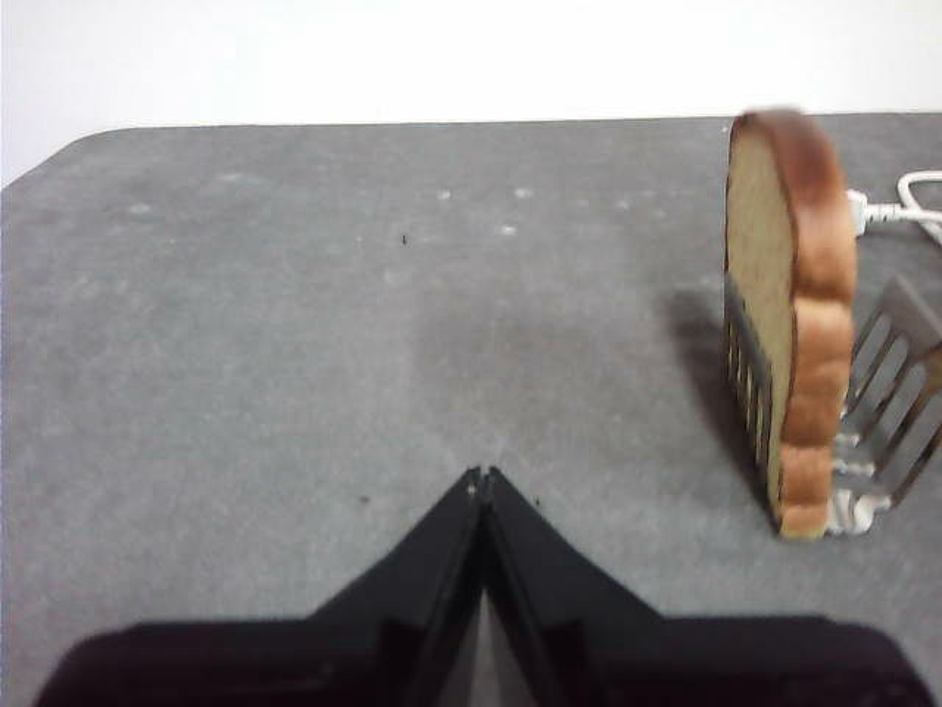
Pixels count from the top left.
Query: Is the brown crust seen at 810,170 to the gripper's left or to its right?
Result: Right for the brown crust seen at 810,170.
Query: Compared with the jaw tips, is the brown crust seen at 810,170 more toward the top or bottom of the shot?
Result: The brown crust seen at 810,170 is closer to the top edge than the jaw tips.
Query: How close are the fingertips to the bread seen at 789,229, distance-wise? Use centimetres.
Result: 15.0 cm from the fingertips.
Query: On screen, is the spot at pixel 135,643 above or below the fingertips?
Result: In the shot, the spot at pixel 135,643 is below the fingertips.
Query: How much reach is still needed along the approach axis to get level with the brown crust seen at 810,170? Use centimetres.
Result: Looks like 11.5 cm.
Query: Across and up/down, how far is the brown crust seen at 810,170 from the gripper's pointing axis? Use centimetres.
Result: Go 10.3 cm right and 5.1 cm up.
